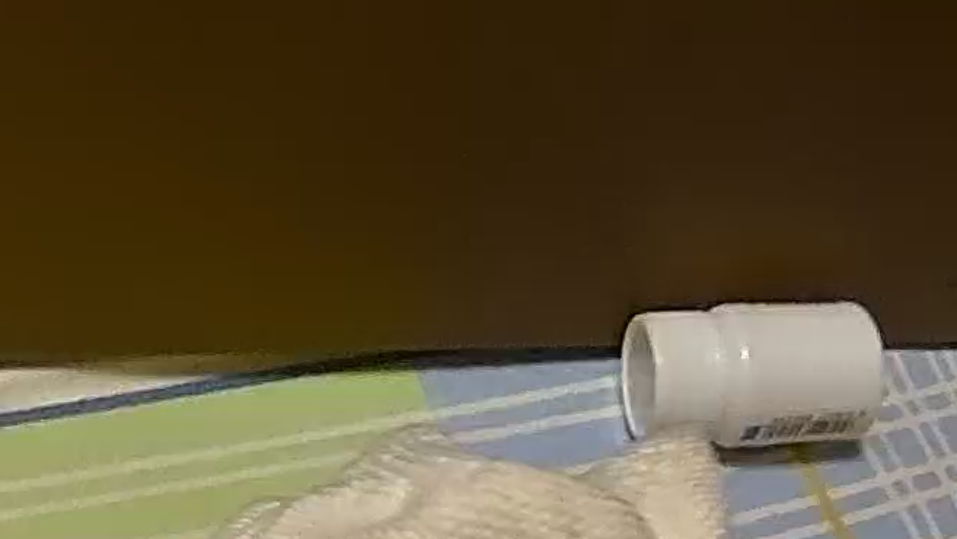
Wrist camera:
If the brown box at (583,45) were picked up and set down at the white bottle, which way would it have moved across the image: left or right?
right
Direction in the image for moving the white bottle to the brown box at (583,45)? Answer up or down.
up
The white bottle wider than 4.2 centimetres? Answer yes or no.
no
